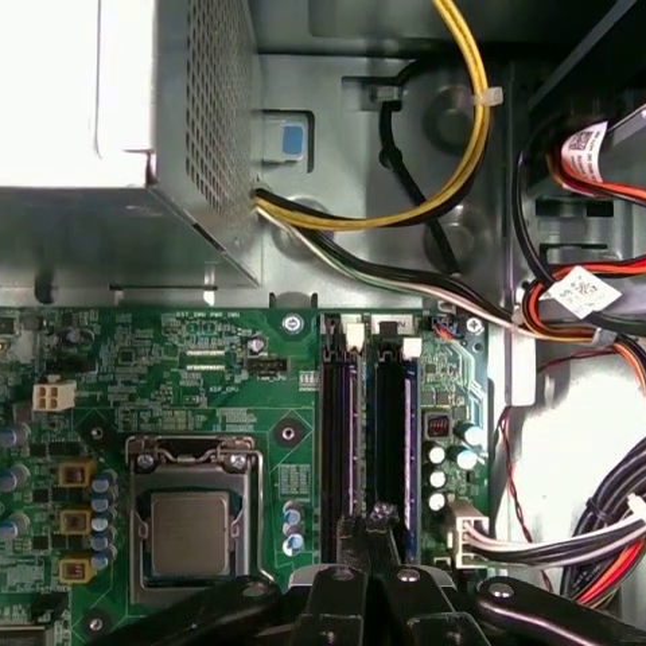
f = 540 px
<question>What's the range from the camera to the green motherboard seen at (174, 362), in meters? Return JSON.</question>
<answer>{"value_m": 0.211}</answer>
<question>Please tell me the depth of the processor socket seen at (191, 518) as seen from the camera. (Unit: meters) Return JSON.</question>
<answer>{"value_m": 0.203}</answer>
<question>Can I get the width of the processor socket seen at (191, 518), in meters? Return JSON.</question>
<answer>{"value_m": 0.030}</answer>
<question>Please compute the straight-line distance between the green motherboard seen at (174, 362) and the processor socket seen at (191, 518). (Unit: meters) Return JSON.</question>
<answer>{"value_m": 0.060}</answer>
